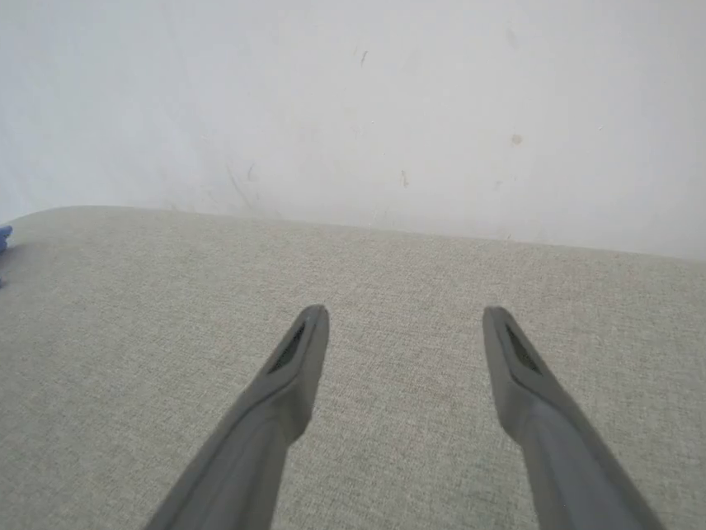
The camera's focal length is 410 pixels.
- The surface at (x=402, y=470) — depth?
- About 155 mm from the camera.
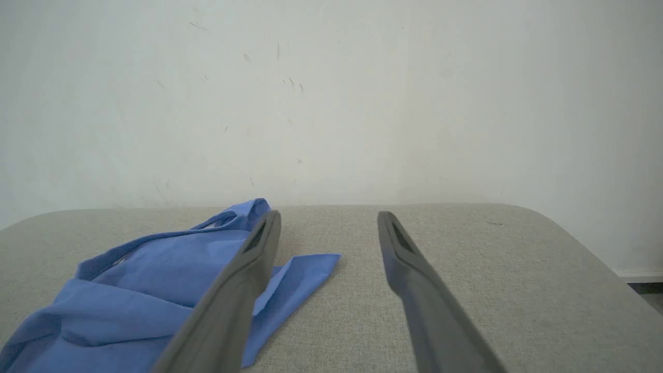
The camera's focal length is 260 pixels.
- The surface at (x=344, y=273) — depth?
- About 293 mm from the camera.
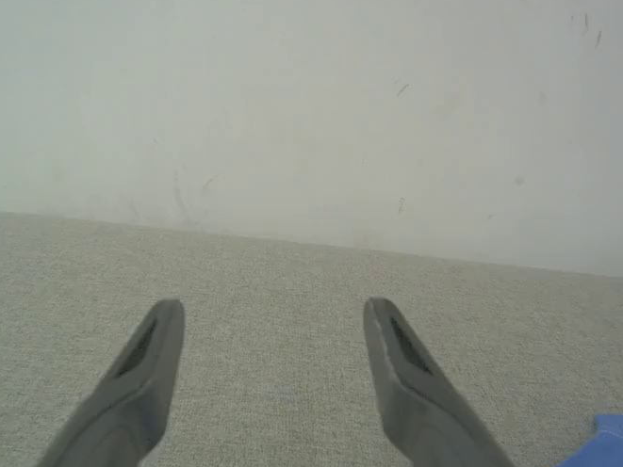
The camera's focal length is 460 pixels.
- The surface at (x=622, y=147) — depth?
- About 514 mm from the camera.
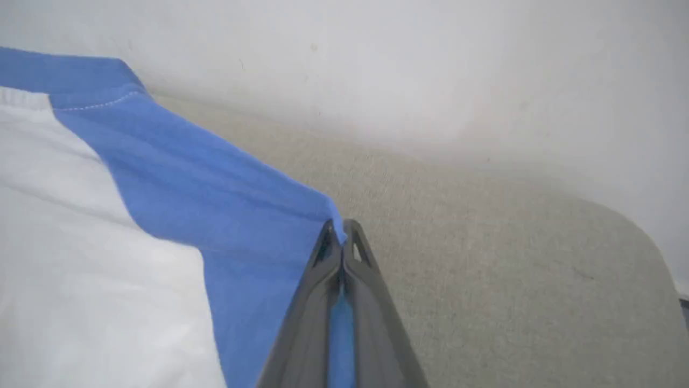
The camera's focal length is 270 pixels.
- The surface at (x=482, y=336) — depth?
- About 217 mm from the camera.
